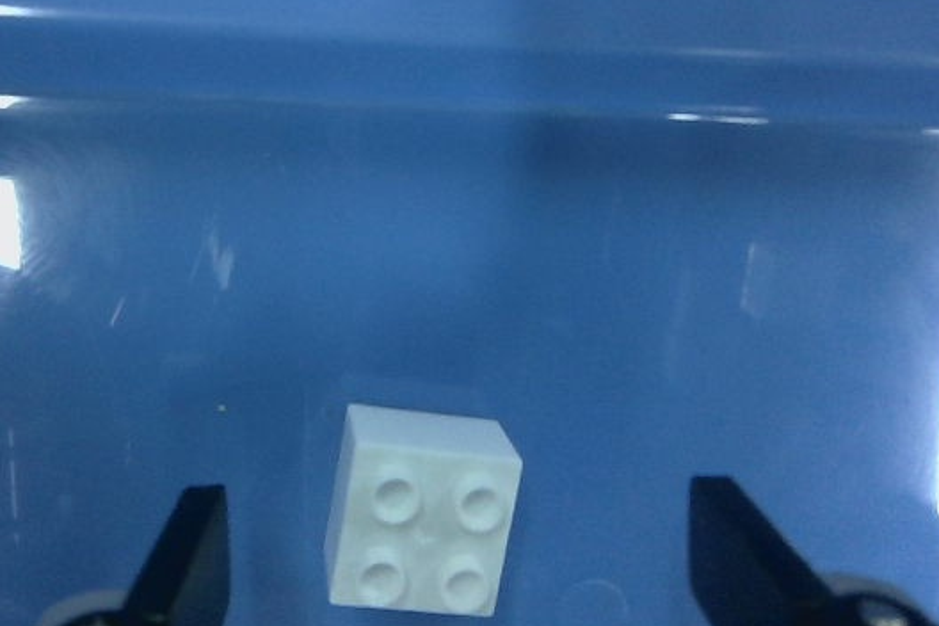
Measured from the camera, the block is sixteen centimetres away.
